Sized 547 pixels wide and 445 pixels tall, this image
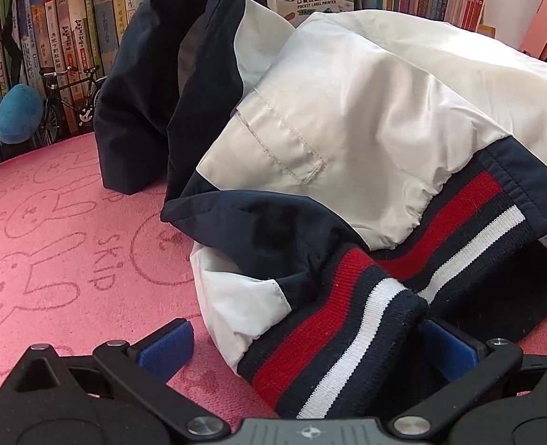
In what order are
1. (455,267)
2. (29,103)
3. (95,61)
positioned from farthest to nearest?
(95,61)
(29,103)
(455,267)

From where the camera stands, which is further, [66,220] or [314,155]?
[66,220]

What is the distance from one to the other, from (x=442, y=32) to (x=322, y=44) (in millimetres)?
123

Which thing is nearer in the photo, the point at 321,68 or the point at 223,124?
the point at 321,68

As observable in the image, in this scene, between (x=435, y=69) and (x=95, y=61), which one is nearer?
(x=435, y=69)

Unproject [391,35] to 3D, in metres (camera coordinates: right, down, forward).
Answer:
(0.092, -0.154, 0.247)

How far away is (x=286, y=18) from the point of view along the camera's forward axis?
43.2 cm

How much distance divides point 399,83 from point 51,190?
0.307 metres

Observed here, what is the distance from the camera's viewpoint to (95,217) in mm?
240

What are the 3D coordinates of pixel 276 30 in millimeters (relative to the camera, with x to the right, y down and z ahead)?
(-1, -149, 247)

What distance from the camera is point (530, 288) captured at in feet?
0.459

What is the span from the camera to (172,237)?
0.209 meters

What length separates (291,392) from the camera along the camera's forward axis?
0.347ft

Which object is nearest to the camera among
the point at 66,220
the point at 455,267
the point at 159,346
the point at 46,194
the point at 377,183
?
the point at 159,346

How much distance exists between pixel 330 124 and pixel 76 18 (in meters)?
0.415

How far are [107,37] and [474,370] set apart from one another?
52.7cm

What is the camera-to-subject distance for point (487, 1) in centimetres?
43.5

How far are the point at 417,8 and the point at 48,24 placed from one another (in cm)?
54.5

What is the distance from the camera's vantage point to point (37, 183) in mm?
310

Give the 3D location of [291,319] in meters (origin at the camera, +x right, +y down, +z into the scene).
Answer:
(0.006, 0.034, 0.120)

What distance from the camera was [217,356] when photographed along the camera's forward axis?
0.444ft

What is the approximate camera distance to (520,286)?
0.141 m
